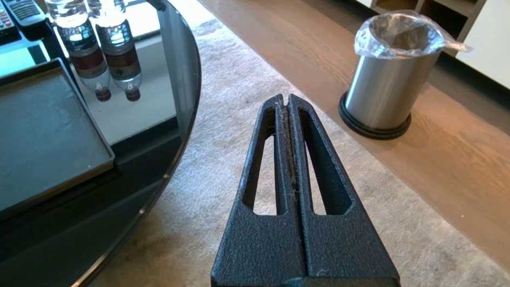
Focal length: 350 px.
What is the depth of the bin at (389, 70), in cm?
99.0
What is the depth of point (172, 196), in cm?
92.1
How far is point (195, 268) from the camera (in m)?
0.800
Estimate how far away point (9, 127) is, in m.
0.482
